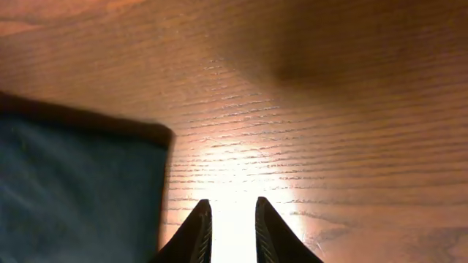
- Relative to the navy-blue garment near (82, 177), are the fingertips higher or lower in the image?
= lower
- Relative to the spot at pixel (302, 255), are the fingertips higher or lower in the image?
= higher
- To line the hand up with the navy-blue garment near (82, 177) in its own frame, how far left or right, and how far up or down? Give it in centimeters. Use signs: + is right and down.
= (-12.9, 5.0)
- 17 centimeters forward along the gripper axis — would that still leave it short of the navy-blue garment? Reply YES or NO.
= NO
